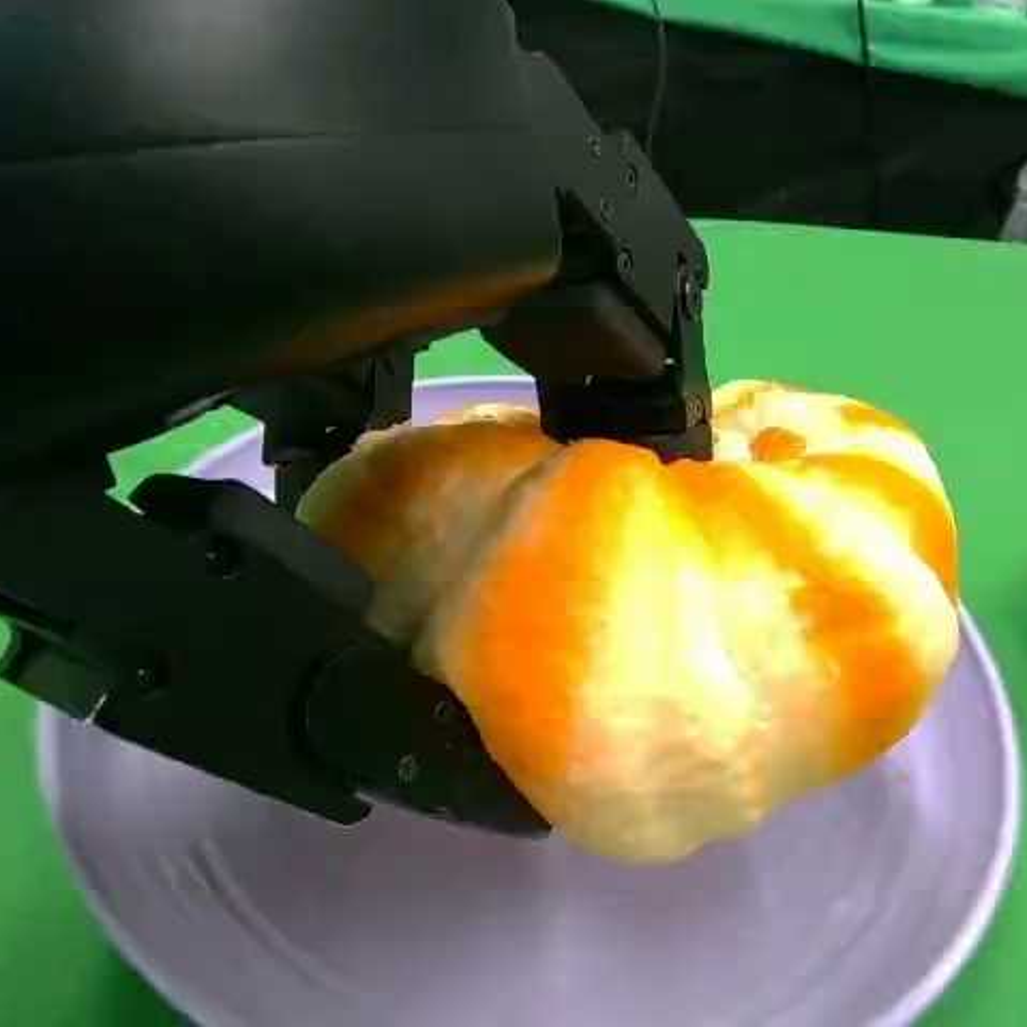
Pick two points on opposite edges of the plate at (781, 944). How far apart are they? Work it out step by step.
True size ≈ 16.1 cm
Edge pixels: (89, 903), (1019, 813)
Apparent size = √((1019 − 89)² + (903 − 813)²) = 934 px
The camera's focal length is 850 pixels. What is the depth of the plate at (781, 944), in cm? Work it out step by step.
Distance from the camera = focal length × true size ÷ apparent size = 850 × 16.1 ÷ 934 = 14.7 cm
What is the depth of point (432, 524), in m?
0.12
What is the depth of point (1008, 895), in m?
0.17
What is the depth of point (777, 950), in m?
0.15
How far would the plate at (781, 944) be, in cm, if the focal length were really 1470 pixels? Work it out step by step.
Distance from the camera = focal length × true size ÷ apparent size = 1470 × 16.1 ÷ 934 = 25.3 cm
